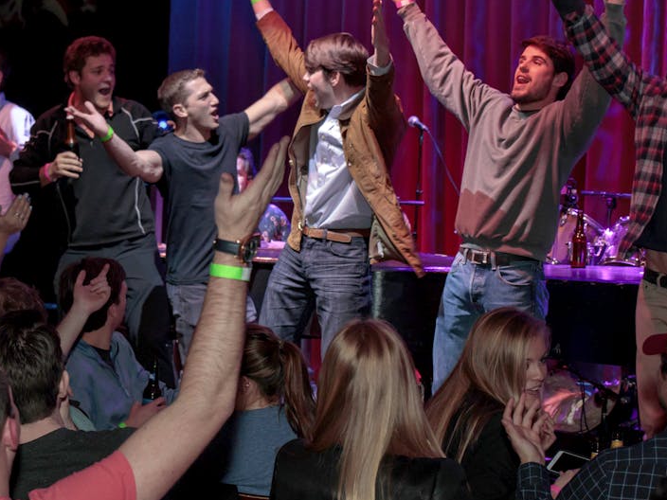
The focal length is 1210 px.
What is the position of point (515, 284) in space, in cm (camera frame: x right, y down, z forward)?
(73, 14, 492)

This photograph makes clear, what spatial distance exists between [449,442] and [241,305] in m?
1.45

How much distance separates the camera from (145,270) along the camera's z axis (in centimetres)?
586

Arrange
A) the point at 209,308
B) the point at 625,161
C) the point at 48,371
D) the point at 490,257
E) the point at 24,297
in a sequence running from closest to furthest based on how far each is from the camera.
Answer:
the point at 209,308 → the point at 48,371 → the point at 24,297 → the point at 490,257 → the point at 625,161

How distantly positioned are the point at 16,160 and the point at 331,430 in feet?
12.7

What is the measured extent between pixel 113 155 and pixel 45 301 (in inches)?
126

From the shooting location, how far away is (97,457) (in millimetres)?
2588

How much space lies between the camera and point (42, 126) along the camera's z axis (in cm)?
616

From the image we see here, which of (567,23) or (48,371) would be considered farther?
(567,23)

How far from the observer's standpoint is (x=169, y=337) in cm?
576

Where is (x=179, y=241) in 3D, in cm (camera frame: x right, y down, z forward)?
(-73, -4, 574)

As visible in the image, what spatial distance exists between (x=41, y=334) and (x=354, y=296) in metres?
2.65

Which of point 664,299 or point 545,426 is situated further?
point 664,299

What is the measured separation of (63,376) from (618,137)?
5.75 meters

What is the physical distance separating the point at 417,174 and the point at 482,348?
556 cm

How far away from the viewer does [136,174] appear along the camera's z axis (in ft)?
18.3

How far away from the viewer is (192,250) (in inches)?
225

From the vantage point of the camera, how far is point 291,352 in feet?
11.3

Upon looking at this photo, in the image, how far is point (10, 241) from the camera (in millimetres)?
7377

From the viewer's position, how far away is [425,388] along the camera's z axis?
6.00 m

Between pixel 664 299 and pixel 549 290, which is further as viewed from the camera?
pixel 549 290

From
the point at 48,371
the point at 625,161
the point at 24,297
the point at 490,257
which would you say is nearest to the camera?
the point at 48,371

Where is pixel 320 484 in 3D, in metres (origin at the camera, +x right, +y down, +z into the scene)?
(-0.03, 0.53, 2.77)
